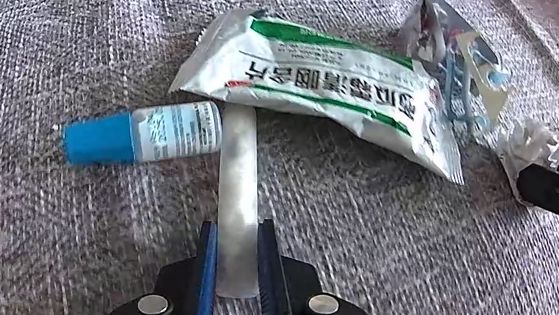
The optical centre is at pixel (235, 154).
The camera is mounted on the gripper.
(1) Could you estimate the x, y, z coordinates of the white tube relative to the camera? I'd like them in meters, and the axes are x right, y forward, z up.
Solution: [-0.001, 0.129, -0.016]
